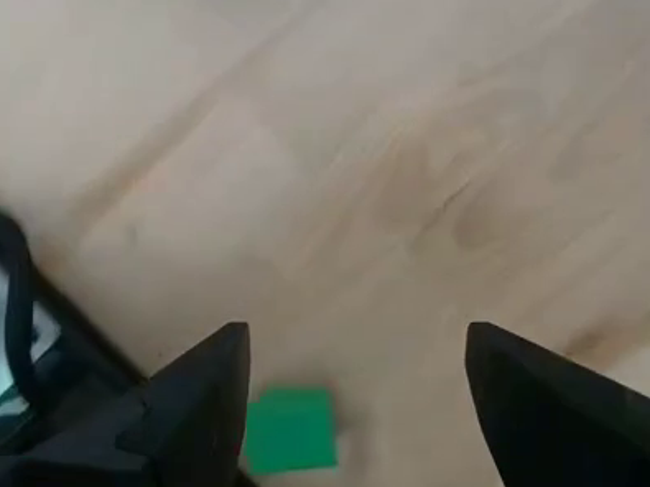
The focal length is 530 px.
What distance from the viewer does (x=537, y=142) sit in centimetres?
21.5

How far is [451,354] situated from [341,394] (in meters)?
0.052

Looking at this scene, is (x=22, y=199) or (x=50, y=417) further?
(x=22, y=199)

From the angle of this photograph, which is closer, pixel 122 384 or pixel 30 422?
pixel 30 422

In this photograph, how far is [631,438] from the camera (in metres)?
0.061

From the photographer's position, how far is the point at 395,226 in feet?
0.733

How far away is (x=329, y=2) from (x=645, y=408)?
0.600 feet

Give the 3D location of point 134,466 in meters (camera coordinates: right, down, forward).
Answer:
(-0.020, 0.023, 0.054)

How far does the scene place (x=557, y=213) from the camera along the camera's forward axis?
221 mm

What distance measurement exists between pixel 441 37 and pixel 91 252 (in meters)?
0.170

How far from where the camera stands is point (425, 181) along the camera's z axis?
0.219 metres

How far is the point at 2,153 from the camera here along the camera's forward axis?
0.725 ft

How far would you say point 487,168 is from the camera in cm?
21.8

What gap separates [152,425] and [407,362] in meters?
0.184

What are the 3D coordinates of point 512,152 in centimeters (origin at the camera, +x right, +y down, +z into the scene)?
(7.5, -3.6, 21.6)

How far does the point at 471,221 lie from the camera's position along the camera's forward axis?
0.729ft

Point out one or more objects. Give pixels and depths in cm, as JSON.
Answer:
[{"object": "small green block", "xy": [290, 431], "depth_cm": 22.2}]
